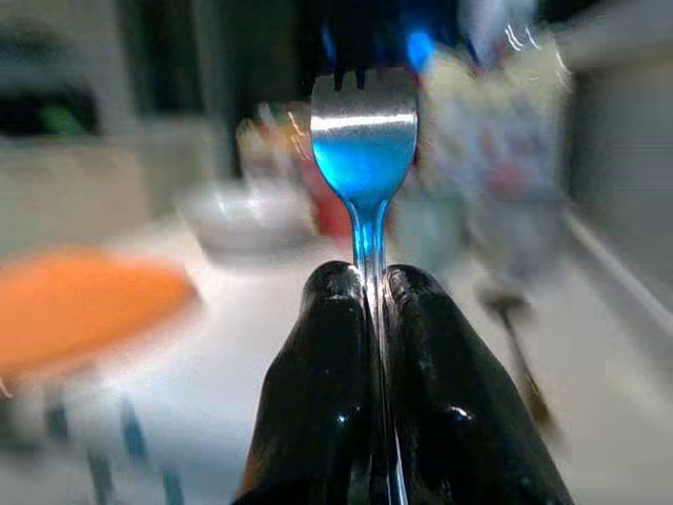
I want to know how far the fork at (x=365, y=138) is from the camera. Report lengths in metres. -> Estimated at 0.114 metres.
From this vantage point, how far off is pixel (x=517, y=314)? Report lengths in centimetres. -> Maybe 34.8 centimetres.
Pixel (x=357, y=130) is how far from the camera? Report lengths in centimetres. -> It's 11.4 centimetres away.
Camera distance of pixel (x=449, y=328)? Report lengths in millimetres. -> Approximately 68 millimetres.
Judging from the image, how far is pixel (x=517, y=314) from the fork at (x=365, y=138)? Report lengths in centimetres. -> Around 28.6 centimetres.
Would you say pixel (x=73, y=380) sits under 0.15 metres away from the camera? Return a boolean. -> false
